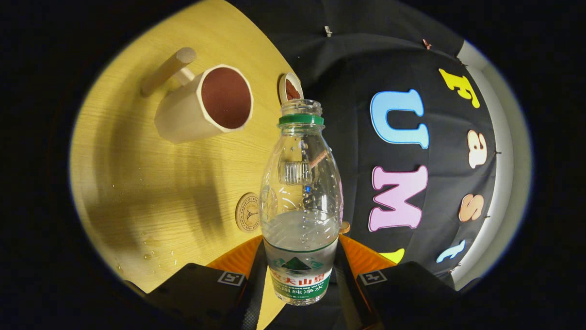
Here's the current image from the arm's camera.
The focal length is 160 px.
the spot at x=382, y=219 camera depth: 60.4 cm.
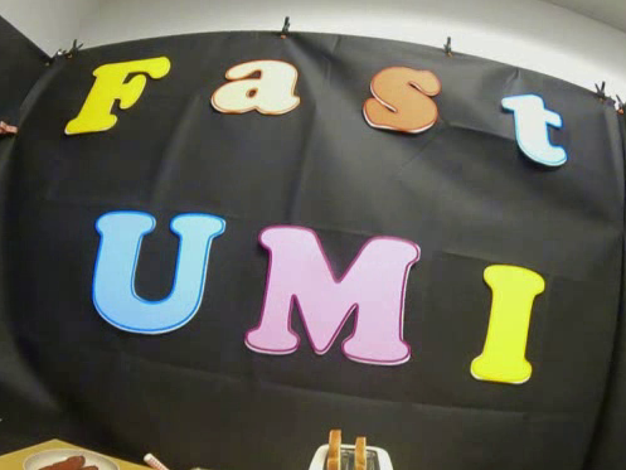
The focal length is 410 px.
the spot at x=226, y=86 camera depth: 103.1 cm.
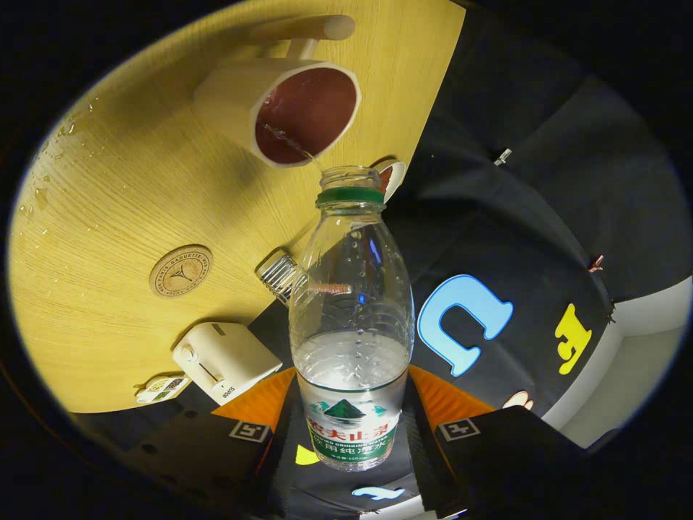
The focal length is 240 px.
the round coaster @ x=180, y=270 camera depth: 28.1 cm.
